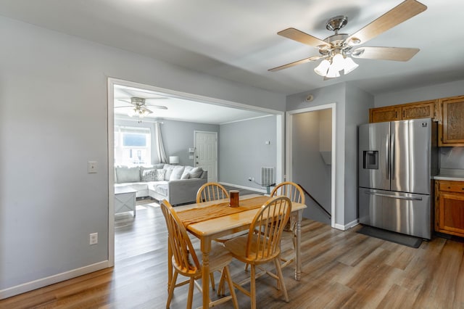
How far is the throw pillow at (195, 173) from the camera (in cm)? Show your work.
Edge pixels: (188, 172), (202, 172)
True size ≈ 35.0 cm
Size in the image = 202 − 188 = 14 px
Focal length ≈ 210 px
Depth = focal length × true size / size in the image = 210 × 35.0 / 14 = 525.0 cm
